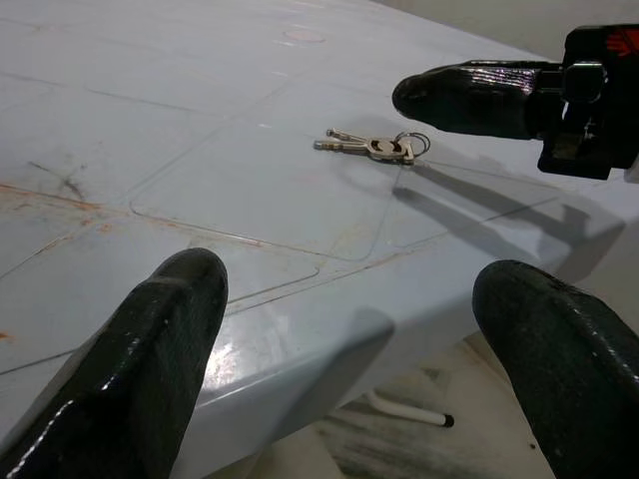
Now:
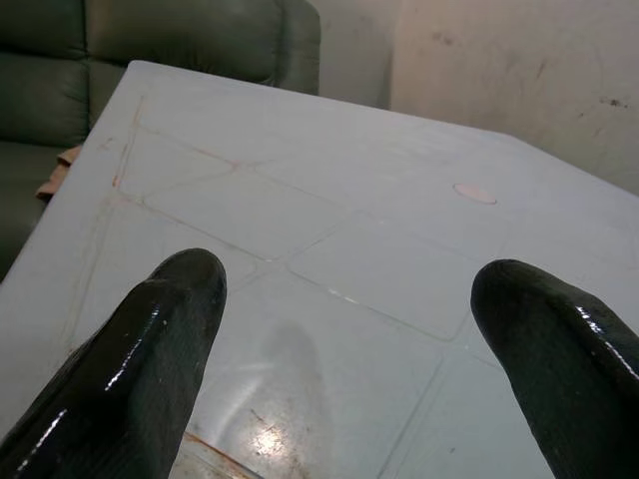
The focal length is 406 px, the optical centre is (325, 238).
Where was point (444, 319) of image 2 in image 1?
[234, 100]
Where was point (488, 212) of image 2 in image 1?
[311, 43]
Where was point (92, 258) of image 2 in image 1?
out of view
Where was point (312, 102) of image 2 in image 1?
out of view
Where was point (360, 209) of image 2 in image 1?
[175, 46]
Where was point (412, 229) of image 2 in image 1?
[226, 55]
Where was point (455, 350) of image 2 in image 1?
[236, 114]
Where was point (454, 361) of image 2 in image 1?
[232, 119]
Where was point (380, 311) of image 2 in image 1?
[172, 99]
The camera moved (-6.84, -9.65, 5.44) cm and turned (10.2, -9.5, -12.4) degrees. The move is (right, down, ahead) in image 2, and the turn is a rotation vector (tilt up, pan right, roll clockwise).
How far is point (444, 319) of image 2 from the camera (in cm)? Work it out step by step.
Same point in image 1: (234, 100)
Lens distortion: small
Corrected for the turn = (234, 100) rotated by (-10.2, 9.5, 12.4) degrees = (327, 170)
Parallax in y = 170 − 319 = -149 px
Pixels from centre = 170 − 238 = -68 px
Depth = (focal length × move down − pixels from centre × move ahead) / parallax = (406 × (-9.65) − (-68) × 5.44) / (-149) = (-3917.9 − (-369.92)) / (-149) = -3547.98 / (-149) = 23.8 cm
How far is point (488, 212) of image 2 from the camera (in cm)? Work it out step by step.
Same point in image 1: (311, 43)
Lens distortion: small
Corrected for the turn = (311, 43) rotated by (-10.2, 9.5, 12.4) degrees = (410, 132)
Parallax in y = 132 − 212 = -80 px
Pixels from centre = 132 − 238 = -106 px
Depth = (focal length × move down − pixels from centre × move ahead) / parallax = (406 × (-9.65) − (-106) × 5.44) / (-80) = (-3917.9 − (-576.64)) / (-80) = -3341.26 / (-80) = 41.8 cm
